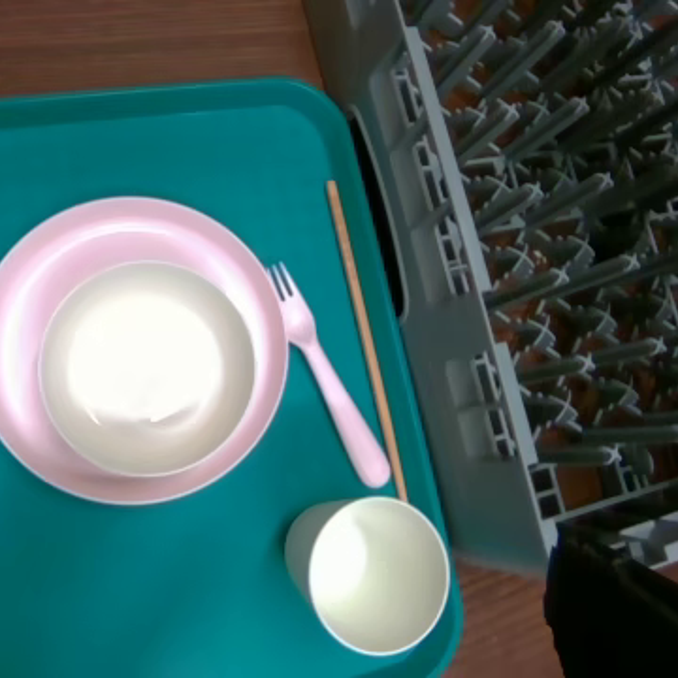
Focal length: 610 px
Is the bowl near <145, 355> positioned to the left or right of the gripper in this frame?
I'm going with left.
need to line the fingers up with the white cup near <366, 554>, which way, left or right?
Going by the photo, right.
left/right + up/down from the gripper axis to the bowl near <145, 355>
You'd move 6.9 cm left and 10.2 cm down.
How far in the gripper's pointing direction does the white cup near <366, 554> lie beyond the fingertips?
I'd say 20.2 cm.
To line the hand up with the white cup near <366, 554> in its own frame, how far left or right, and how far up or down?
Move 6.5 cm right and 20.4 cm down.
